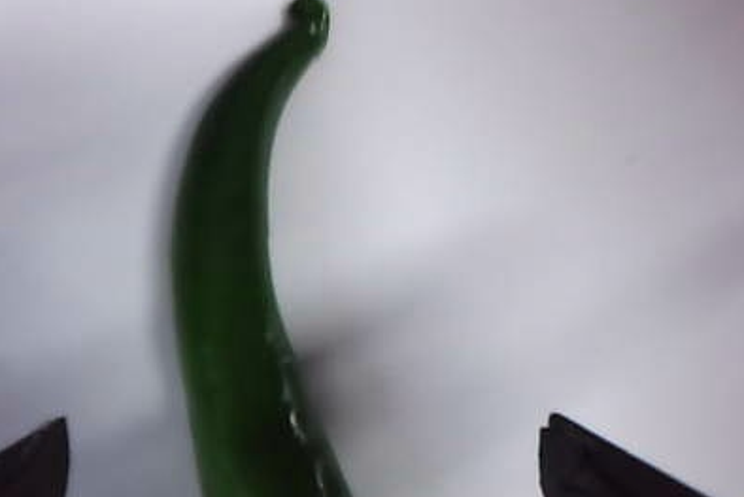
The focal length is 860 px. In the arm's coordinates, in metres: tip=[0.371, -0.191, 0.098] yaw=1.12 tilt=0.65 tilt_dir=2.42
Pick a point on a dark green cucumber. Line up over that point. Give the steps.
Dark green cucumber: pixel (257, 407)
Going straight down, the gripper lands at: (265, 461)
Error right in the picture ≈ -0.001 m
Error up in the picture ≈ 0.011 m
Picture right, in the arm's axes = (cos(yaw), sin(yaw)) = (cos(1.12), sin(1.12)) = (0.436, 0.900)
Picture up, in the arm's axes = (-sin(yaw), cos(yaw)) = (-0.900, 0.436)
Move = error right × picture right + error up × picture up = -0.001 × (0.436, 0.900) + 0.011 × (-0.900, 0.436) = (-0.010, 0.004) m
Goal = tip + move = (0.371, -0.191) + (-0.010, 0.004) = (0.361, -0.187) m
Distance to move = √((-0.010)² + 0.004²) = 0.011 m
Already lined up (within 0.02 m)? 0.011 < 0.02, so yes
